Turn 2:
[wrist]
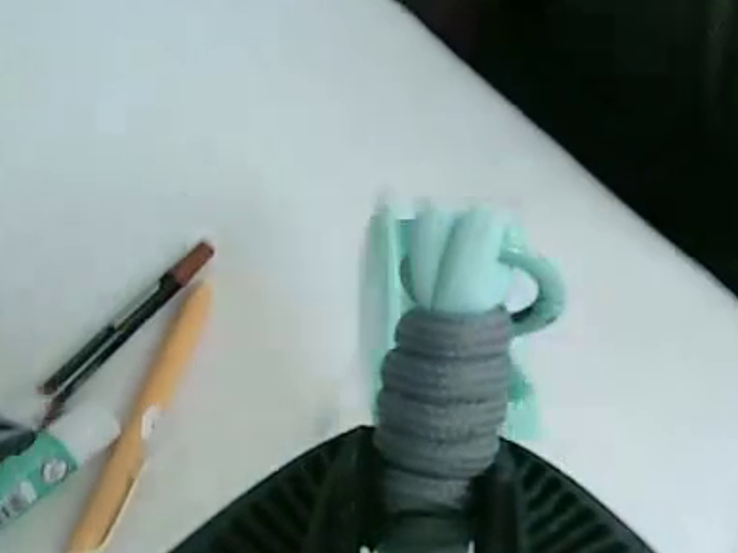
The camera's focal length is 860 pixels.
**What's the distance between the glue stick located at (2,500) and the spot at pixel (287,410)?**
Roughly 11.7 cm.

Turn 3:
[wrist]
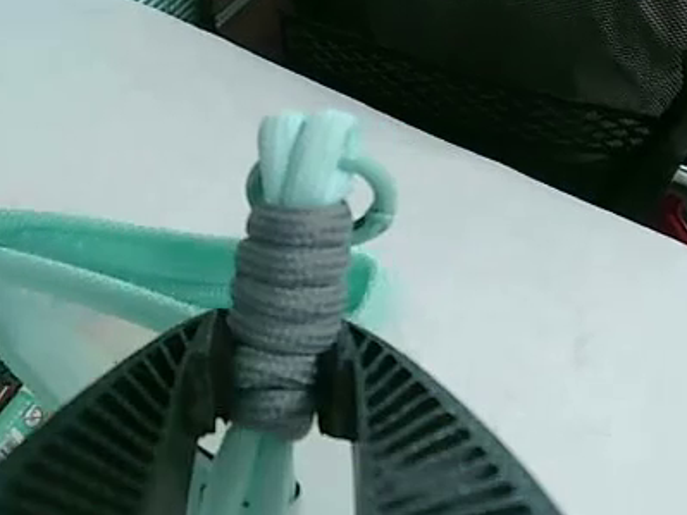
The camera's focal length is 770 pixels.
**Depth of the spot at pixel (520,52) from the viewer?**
Maybe 73.6 cm.

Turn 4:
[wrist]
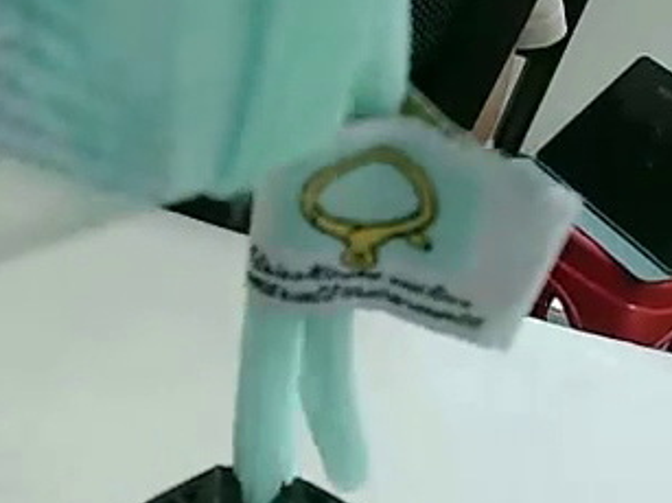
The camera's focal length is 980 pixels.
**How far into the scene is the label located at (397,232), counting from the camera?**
12.4 cm from the camera.

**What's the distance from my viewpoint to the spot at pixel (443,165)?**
About 12.1 cm from the camera.

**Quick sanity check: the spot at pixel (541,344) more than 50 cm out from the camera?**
no

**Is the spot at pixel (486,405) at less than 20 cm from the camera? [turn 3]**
no

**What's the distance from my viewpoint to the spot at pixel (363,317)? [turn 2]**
That's 42.4 cm.

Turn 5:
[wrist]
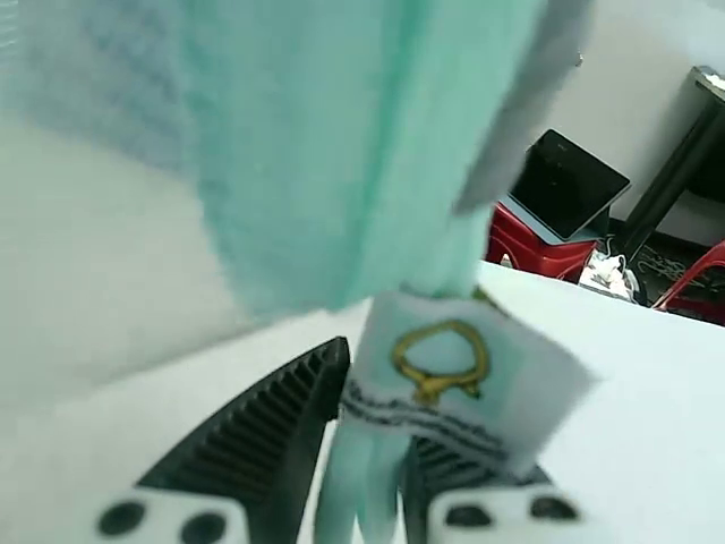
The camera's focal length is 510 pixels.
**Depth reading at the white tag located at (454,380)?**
9.1 cm, roughly.

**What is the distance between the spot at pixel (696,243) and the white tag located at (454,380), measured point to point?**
Around 245.9 cm, point to point.

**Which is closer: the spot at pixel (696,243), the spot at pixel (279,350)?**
The spot at pixel (279,350) is closer.

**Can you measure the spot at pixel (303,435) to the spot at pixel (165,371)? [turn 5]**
About 19.5 cm.

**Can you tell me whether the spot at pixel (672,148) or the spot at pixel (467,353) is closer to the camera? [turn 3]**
It's the spot at pixel (467,353).

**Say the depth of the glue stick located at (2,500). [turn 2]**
The camera is 32.3 cm from the glue stick located at (2,500).

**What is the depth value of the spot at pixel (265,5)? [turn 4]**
Somewhere near 10.8 cm.

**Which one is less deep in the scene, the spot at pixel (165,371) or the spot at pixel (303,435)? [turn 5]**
The spot at pixel (303,435), by the look of it.

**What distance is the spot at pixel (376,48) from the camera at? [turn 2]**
52.8 cm from the camera.

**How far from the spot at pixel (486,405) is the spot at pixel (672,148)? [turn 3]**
Around 40.3 cm, point to point.

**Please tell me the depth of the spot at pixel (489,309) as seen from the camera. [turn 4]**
Its depth is about 12.7 cm.

